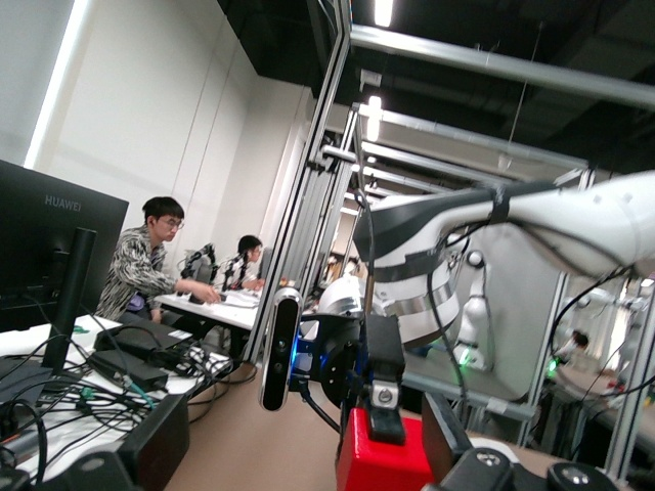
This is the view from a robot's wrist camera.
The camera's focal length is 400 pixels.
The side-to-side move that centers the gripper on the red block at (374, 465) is 1.3 in to the right.
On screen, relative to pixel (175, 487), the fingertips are higher.
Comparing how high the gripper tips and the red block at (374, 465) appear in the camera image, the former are higher.
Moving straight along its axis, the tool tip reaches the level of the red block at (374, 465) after 1.9 in.
